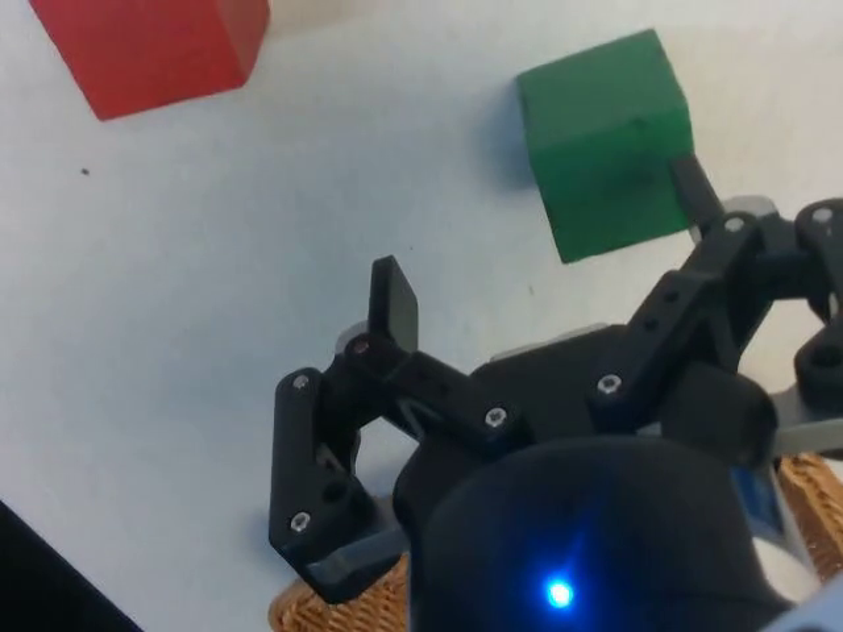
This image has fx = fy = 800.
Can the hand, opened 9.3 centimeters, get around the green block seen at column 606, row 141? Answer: Yes
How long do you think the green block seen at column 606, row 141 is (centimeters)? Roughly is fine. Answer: 7 centimeters
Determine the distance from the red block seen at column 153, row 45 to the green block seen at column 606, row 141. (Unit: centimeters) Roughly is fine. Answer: 13 centimeters
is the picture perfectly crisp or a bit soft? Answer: it's a bit soft and slightly blurry, especially on the table surface.
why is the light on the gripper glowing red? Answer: the light on the gripper is actually glowing blue, not red.
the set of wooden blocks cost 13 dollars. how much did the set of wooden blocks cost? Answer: the set of wooden blocks cost 13 dollars.
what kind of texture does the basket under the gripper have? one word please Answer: woven
